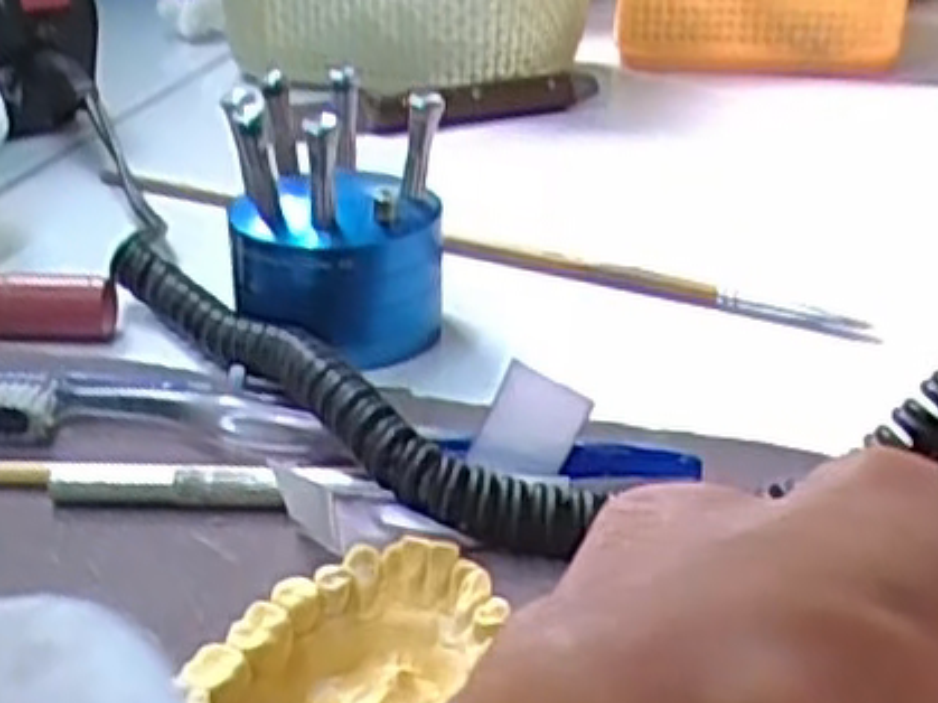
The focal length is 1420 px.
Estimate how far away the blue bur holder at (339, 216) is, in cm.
38.5
